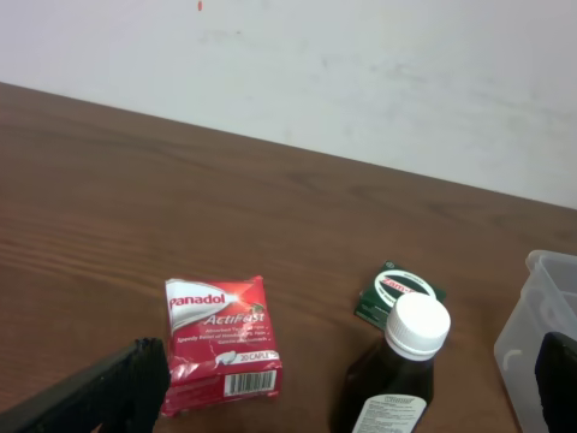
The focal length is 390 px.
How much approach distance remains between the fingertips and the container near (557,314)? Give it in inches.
5.1 inches.
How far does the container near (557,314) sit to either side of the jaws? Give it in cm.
14.0 centimetres right, approximately.
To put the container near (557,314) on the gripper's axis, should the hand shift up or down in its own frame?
Move the gripper down.
